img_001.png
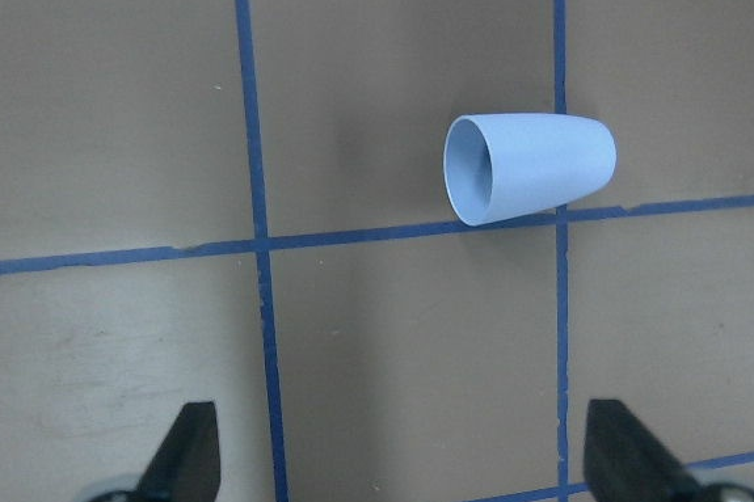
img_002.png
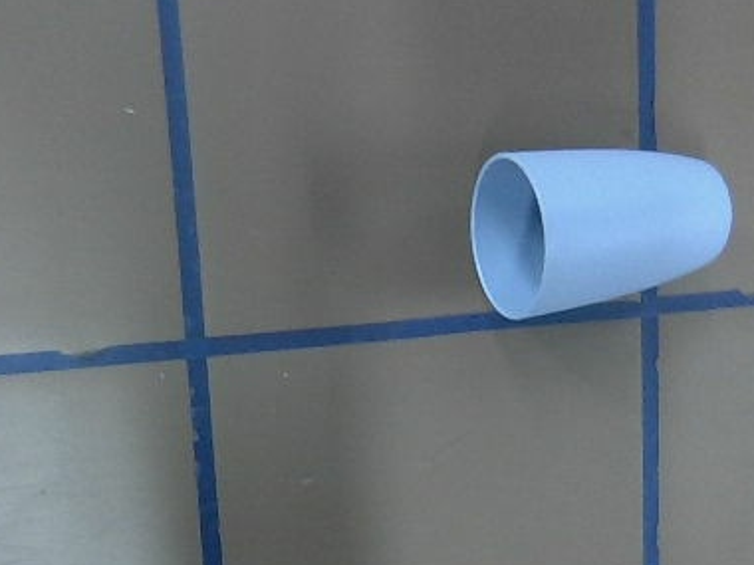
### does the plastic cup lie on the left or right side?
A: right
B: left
A: right

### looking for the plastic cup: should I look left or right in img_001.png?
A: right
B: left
A: right

